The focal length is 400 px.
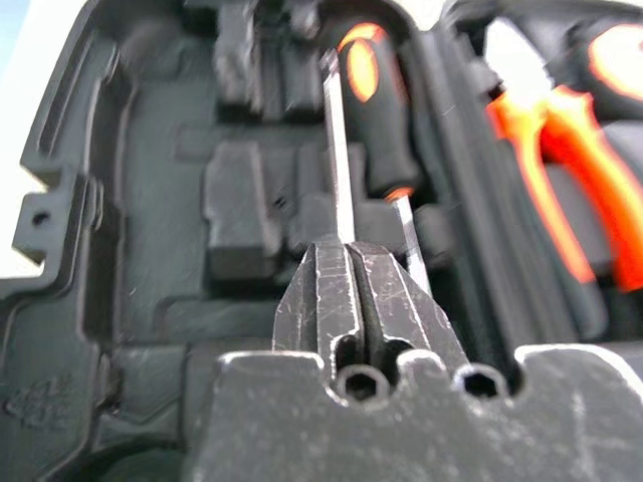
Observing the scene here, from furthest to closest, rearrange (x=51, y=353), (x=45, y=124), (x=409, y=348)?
(x=45, y=124), (x=51, y=353), (x=409, y=348)

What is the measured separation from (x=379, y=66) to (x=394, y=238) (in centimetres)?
7.8

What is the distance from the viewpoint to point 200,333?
125mm

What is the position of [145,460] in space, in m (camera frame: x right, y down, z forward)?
(-0.045, 0.058, 0.102)

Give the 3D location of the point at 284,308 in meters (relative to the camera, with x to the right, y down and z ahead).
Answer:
(-0.006, 0.013, 0.071)

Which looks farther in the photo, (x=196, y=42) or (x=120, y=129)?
(x=196, y=42)

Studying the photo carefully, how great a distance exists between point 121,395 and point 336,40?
170mm

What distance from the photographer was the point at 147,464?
0.101 m

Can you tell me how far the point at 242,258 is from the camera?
0.123 metres

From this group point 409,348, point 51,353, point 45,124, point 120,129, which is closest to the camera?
point 409,348

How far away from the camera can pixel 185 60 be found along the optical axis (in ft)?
0.587

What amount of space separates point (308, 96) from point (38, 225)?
4.30 inches

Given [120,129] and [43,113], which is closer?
[43,113]

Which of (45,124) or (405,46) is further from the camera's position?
(405,46)

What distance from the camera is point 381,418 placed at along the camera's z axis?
0.045 meters

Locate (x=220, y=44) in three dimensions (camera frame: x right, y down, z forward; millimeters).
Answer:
(-40, -79, 162)

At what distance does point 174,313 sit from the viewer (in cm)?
12.7

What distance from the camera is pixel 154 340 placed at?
12.2 cm

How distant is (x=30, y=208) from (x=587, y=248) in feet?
0.606

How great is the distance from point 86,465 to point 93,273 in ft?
0.167

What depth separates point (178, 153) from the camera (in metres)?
0.156

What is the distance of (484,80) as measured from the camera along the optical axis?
0.172m

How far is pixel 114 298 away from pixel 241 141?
0.254ft
